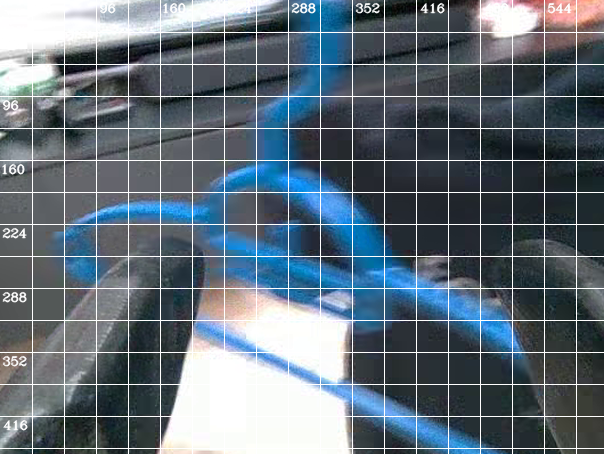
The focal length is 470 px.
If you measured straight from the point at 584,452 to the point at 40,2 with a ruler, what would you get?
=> Around 175 mm.
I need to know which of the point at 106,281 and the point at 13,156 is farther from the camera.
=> The point at 13,156.
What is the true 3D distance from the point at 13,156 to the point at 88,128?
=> Around 135 mm.
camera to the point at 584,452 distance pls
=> Around 70 mm.
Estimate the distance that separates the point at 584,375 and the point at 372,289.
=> Around 95 mm.
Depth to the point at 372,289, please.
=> Around 163 mm.
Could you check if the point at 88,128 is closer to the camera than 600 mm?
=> Nope.
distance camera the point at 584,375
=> Around 69 mm.
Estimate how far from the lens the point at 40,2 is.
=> Around 143 mm.
